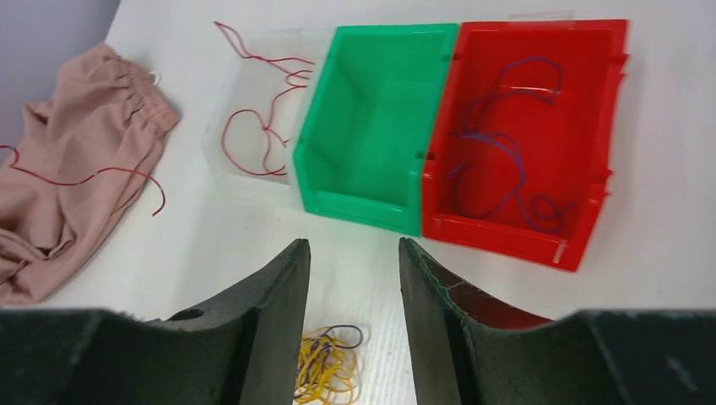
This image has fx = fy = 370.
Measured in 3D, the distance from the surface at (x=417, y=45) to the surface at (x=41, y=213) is 58.2 centimetres.
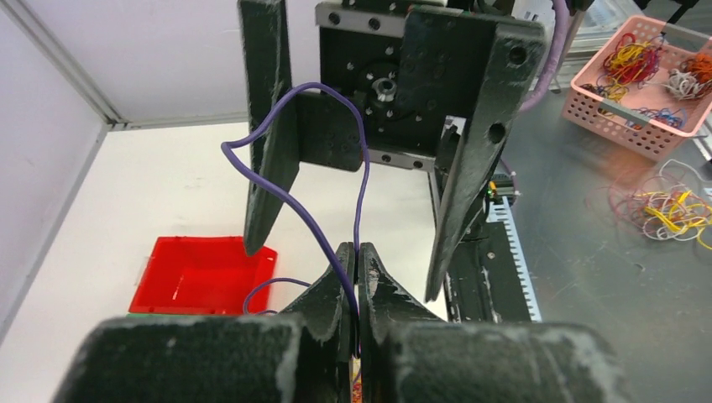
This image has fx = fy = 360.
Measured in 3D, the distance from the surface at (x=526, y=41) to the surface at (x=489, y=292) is 47.3 centimetres.
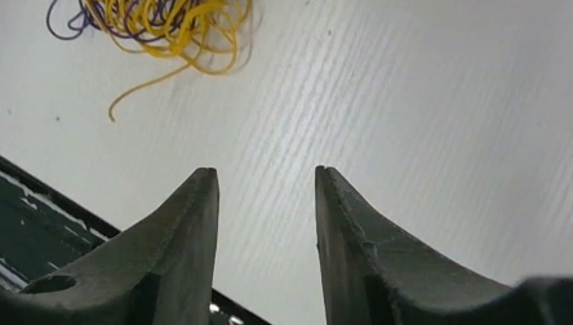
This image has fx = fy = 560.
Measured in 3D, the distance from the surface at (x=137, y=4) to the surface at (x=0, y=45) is 15.5 centimetres.
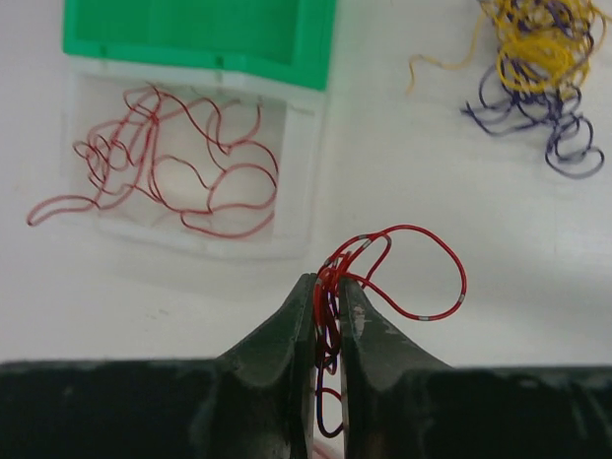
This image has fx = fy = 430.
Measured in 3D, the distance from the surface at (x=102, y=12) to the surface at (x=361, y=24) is 18.8 centimetres.
